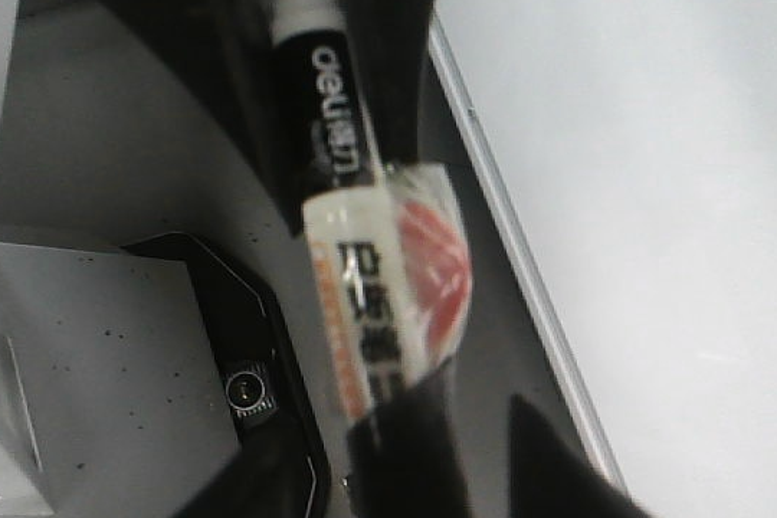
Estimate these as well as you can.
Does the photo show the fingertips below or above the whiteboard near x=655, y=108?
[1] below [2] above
[1] below
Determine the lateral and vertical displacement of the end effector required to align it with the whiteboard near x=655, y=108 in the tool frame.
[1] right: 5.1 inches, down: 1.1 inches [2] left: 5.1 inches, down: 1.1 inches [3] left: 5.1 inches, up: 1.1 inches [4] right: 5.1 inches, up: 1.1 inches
[4] right: 5.1 inches, up: 1.1 inches
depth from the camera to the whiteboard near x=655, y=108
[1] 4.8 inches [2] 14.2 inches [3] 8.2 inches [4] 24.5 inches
[2] 14.2 inches
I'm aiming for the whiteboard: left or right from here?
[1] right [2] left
[1] right
